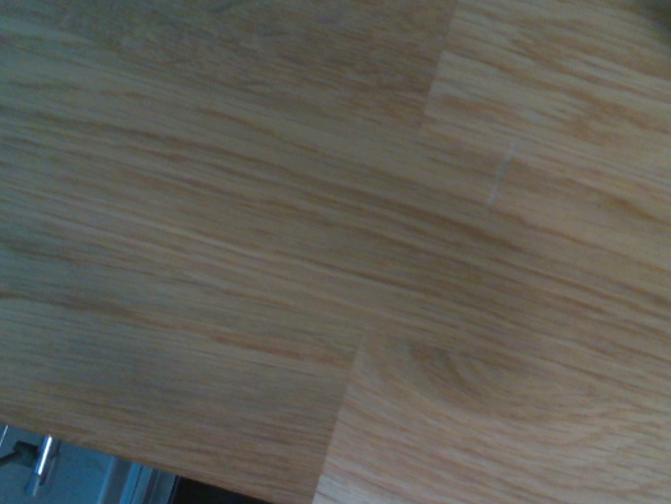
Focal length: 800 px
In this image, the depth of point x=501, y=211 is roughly 22.8 cm.
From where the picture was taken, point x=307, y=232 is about 22.8 cm away.
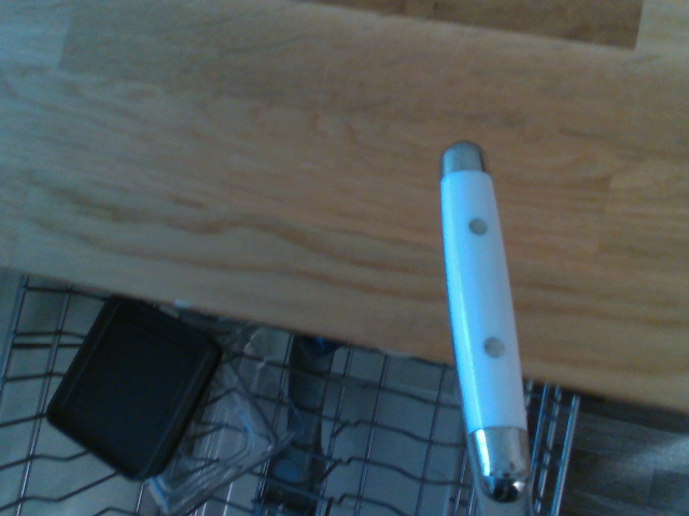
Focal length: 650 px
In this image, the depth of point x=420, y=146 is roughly 28.0 cm.
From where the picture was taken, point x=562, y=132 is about 27.3 cm away.
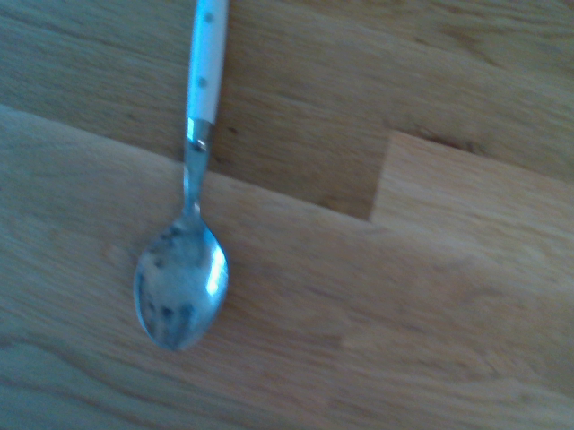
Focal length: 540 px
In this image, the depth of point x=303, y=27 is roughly 29.9 cm.
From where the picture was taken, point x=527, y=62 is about 29.4 cm away.
